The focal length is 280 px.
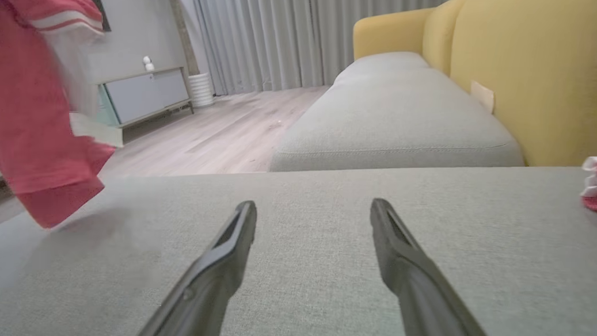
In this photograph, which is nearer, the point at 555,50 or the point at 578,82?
the point at 578,82

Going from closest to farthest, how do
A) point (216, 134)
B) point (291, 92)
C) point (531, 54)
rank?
point (531, 54)
point (216, 134)
point (291, 92)

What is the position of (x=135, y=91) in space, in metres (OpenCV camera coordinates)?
(-1.393, -0.649, 2.489)

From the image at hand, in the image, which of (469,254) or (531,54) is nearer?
(469,254)

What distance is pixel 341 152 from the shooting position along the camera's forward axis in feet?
2.059

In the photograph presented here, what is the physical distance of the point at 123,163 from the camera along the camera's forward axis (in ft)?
6.374

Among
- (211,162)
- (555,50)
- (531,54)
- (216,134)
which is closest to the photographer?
(555,50)

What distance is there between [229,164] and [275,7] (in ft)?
9.332

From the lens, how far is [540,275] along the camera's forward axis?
198 millimetres

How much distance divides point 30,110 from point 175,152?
70.89 inches

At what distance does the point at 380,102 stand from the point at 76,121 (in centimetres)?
72.7

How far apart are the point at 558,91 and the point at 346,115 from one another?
43.7 cm

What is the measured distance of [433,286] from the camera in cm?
6.8

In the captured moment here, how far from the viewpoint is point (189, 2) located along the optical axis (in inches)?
150.30

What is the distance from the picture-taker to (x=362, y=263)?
235mm

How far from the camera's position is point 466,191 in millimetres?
321

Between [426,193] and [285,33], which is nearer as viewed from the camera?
[426,193]

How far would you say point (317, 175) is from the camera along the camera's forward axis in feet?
1.412

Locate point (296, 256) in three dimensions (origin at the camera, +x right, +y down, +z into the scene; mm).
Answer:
(-2, 82, 256)

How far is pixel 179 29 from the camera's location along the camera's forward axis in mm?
3320

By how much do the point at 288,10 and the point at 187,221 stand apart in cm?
383.5

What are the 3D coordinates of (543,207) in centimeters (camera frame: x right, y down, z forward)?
(25.0, 4.0, 27.2)

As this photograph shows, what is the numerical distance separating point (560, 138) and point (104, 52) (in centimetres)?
330.9
